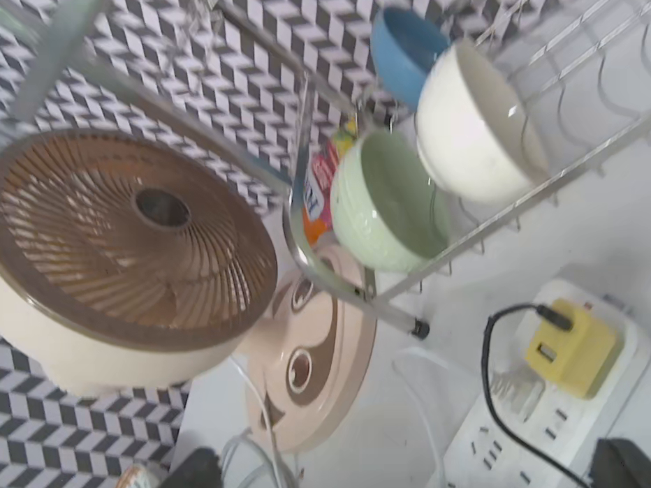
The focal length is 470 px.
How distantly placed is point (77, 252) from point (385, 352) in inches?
9.94

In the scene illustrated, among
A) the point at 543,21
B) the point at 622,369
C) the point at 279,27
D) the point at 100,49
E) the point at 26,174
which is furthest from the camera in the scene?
the point at 100,49

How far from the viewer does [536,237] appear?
1.121ft

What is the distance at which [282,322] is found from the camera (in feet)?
1.74

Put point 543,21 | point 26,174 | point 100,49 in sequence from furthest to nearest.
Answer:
point 100,49 > point 543,21 > point 26,174

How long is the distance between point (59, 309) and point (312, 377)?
0.24 meters

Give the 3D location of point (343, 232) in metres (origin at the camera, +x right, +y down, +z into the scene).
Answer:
(0.015, -0.010, 0.354)

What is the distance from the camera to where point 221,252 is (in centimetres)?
40.3

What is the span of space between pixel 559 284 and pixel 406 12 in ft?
0.86

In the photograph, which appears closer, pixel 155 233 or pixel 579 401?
pixel 579 401

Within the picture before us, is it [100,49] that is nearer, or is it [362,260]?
[362,260]

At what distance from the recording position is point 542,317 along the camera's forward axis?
0.30 m

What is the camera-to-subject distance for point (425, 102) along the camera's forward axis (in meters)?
0.30

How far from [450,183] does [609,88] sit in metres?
0.16

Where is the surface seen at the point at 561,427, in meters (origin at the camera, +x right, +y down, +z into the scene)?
(0.139, 0.099, 0.282)

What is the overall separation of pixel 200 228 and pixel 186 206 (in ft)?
0.07

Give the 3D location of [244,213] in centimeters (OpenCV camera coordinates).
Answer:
(-7.4, -2.8, 44.6)

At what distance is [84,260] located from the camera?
0.34 metres

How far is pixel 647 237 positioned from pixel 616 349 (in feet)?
0.23

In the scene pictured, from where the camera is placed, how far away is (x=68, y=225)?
340 millimetres

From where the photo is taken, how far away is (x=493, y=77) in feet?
1.11

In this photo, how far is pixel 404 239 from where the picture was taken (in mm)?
347

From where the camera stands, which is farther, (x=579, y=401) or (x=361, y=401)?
(x=361, y=401)
